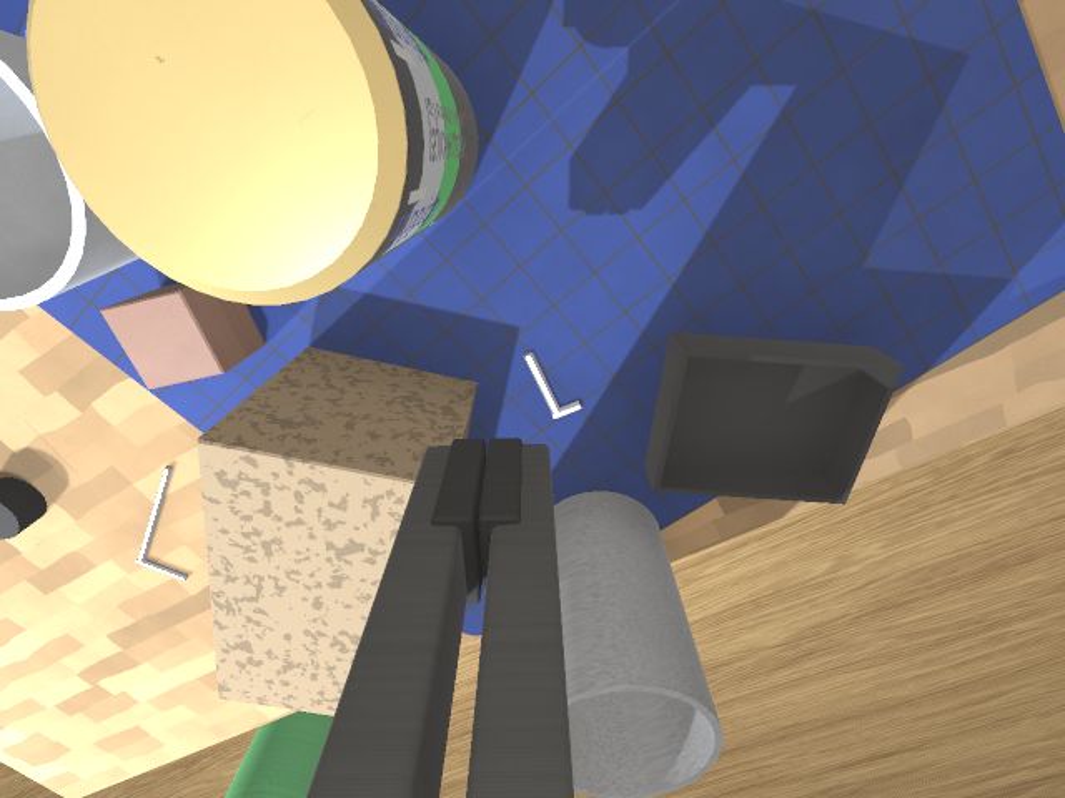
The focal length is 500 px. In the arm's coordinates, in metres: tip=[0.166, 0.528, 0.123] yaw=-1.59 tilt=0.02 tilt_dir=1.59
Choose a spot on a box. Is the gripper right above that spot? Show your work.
Box: pixel (312, 516)
Spot straight below the gripper: (516, 309)
Gap right in the image ≈ -0.067 m
Gap up in the image ≈ -0.046 m
Image right, in the arm's axes = (cos(yaw), sin(yaw)) = (cos(-1.59), sin(-1.59)) = (-0.019, -1.000)
Image up, in the arm's axes = (-sin(yaw), cos(yaw)) = (1.000, -0.019)
Move = gap right × image right + gap up × image up = -0.067 × (-0.019, -1.000) + (-0.046) × (1.000, -0.019) = (-0.045, 0.068) m
Goal = tip + move = (0.166, 0.528) + (-0.045, 0.068) = (0.121, 0.596) m
Distance to move = √((-0.045)² + 0.068²) = 0.082 m
Lined up (within 0.02 m)? 0.082 ≥ 0.02, so no
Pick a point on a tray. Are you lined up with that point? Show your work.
Tray: pixel (766, 418)
Spot straight below the gripper: (516, 309)
Gap right in the image ≈ 0.119 m
Gap up in the image ≈ -0.055 m
Image right, in the arm's axes = (cos(yaw), sin(yaw)) = (cos(-1.59), sin(-1.59)) = (-0.019, -1.000)
Image up, in the arm's axes = (-sin(yaw), cos(yaw)) = (1.000, -0.019)
Move = gap right × image right + gap up × image up = 0.119 × (-0.019, -1.000) + (-0.055) × (1.000, -0.019) = (-0.057, -0.118) m
Goal = tip + move = (0.166, 0.528) + (-0.057, -0.118) = (0.109, 0.410) m
Distance to move = √((-0.057)² + (-0.118)²) = 0.131 m
Lined up (within 0.02 m)? 0.131 ≥ 0.02, so no
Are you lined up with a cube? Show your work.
Cube: pixel (182, 334)
Spot straight below the gripper: (516, 309)
Gap right in the image ≈ -0.129 m
Gap up in the image ≈ 0.002 m
Image right, in the arm's axes = (cos(yaw), sin(yaw)) = (cos(-1.59), sin(-1.59)) = (-0.019, -1.000)
Image up, in the arm's axes = (-sin(yaw), cos(yaw)) = (1.000, -0.019)
Move = gap right × image right + gap up × image up = -0.129 × (-0.019, -1.000) + 0.002 × (1.000, -0.019) = (0.004, 0.129) m
Goal = tip + move = (0.166, 0.528) + (0.004, 0.129) = (0.170, 0.657) m
Distance to move = √(0.004² + 0.129²) = 0.129 m
Lined up (within 0.02 m)? 0.129 ≥ 0.02, so no
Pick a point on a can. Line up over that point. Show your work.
Can: pixel (252, 135)
Spot straight below the gripper: (516, 309)
Gap right in the image ≈ -0.038 m
Gap up in the image ≈ 0.067 m
Image right, in the arm's axes = (cos(yaw), sin(yaw)) = (cos(-1.59), sin(-1.59)) = (-0.019, -1.000)
Image up, in the arm's axes = (-sin(yaw), cos(yaw)) = (1.000, -0.019)
Move = gap right × image right + gap up × image up = -0.038 × (-0.019, -1.000) + 0.067 × (1.000, -0.019) = (0.068, 0.037) m
Goal = tip + move = (0.166, 0.528) + (0.068, 0.037) = (0.234, 0.565) m
Distance to move = √(0.068² + 0.037²) = 0.077 m
Already lined up (within 0.02 m)? 0.077 ≥ 0.02, so no
